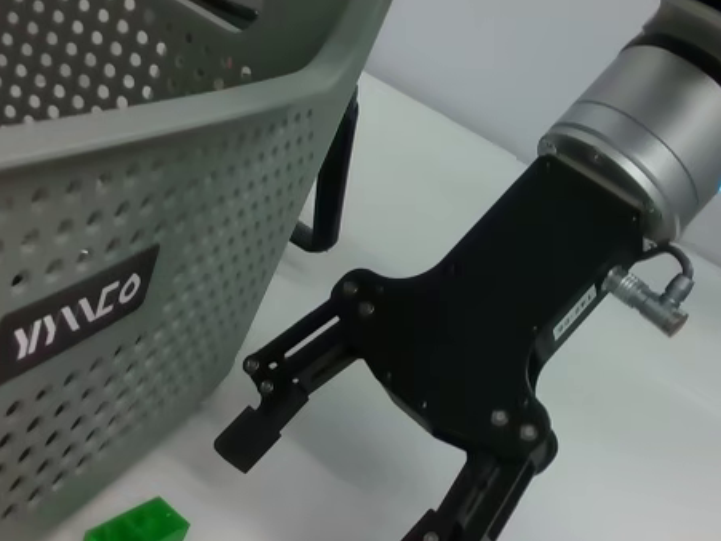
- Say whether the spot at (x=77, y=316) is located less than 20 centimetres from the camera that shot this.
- no
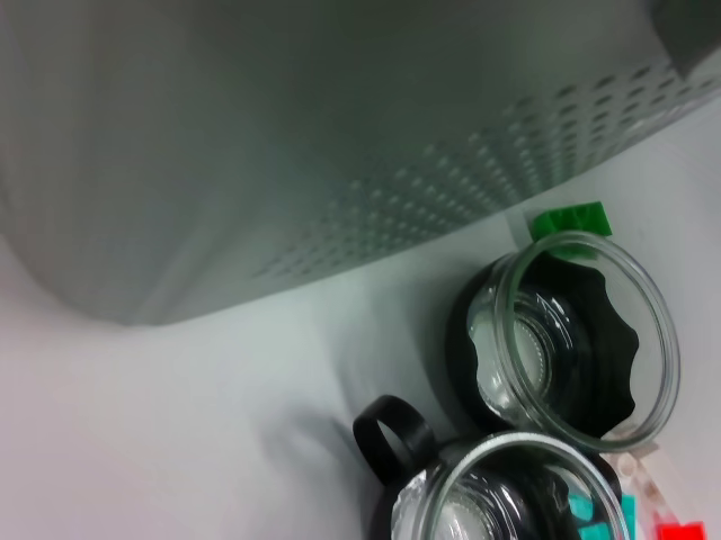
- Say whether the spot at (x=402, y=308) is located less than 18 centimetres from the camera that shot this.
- no
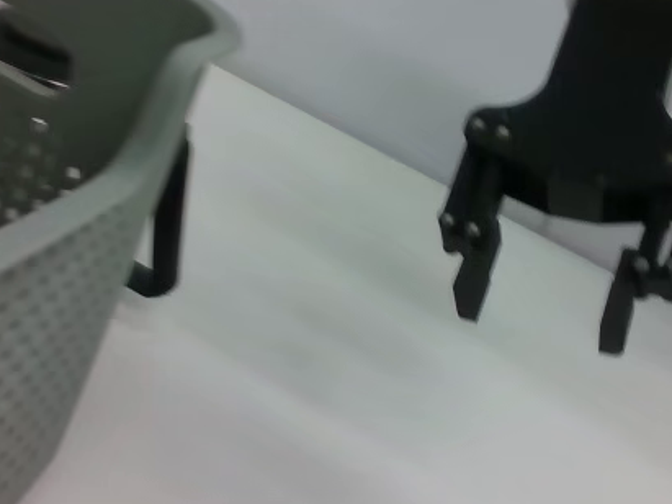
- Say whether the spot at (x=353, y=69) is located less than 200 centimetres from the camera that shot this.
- yes
